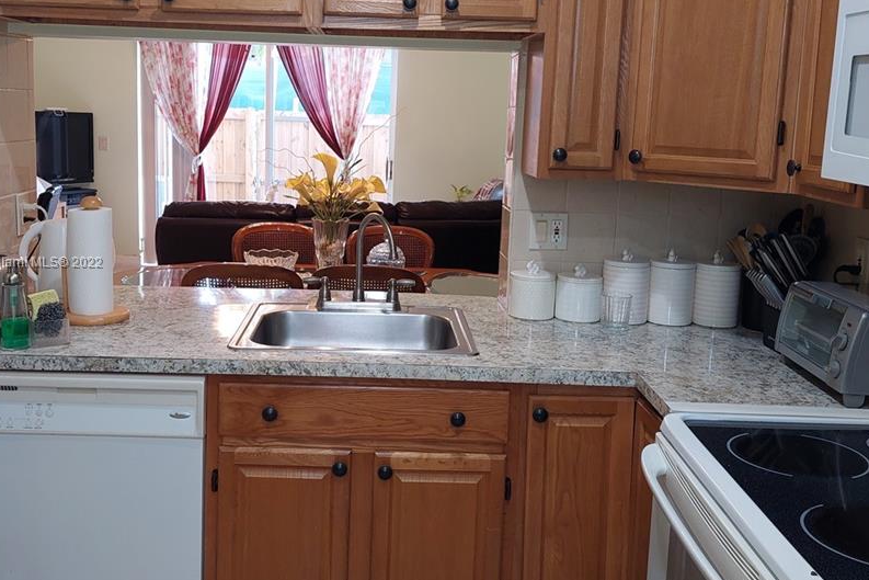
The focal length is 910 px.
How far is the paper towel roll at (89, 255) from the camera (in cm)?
248.6
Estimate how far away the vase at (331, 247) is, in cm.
396.6
